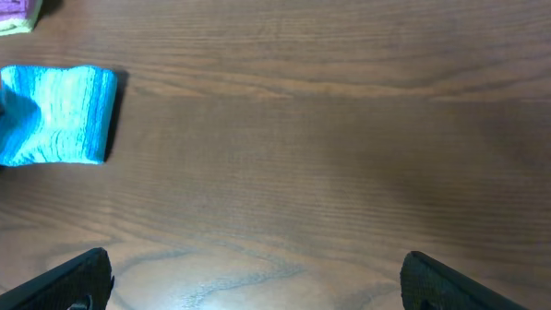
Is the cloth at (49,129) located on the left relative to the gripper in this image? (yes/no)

Yes

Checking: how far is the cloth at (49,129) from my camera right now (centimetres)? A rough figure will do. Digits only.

35

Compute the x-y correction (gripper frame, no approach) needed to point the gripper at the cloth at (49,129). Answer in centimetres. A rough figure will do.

left: 24 and down: 4

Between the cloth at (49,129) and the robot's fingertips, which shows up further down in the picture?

The robot's fingertips

